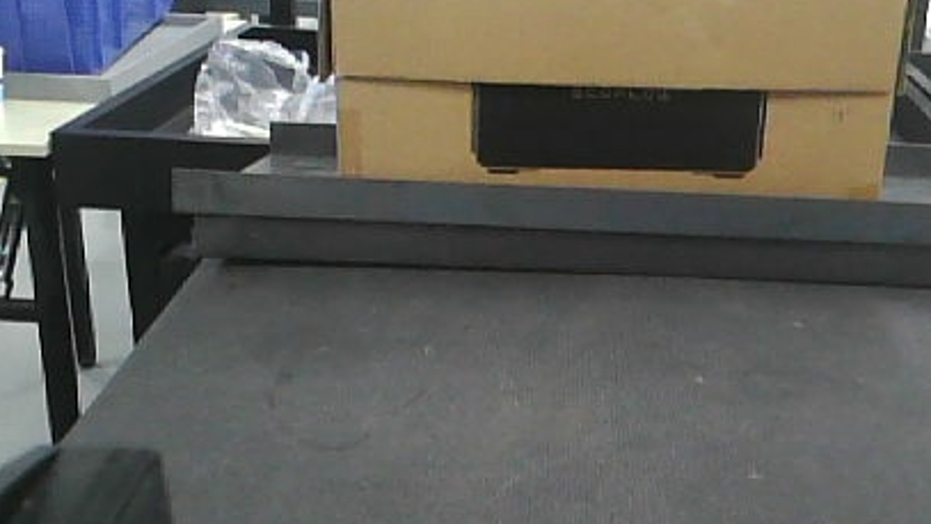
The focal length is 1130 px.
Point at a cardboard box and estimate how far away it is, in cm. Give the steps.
Position in the image: (657, 10)
Edge pixels: (333, 30), (898, 51)
Apparent size = √((898 - 333)² + (51 - 30)²) = 565 px
Real size ≈ 45.2 cm
Depth = focal length × real size / apparent size = 1130 × 45.2 / 565 = 90.4 cm
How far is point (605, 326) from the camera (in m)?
0.865
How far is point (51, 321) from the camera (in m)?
1.452
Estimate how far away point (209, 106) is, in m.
1.427
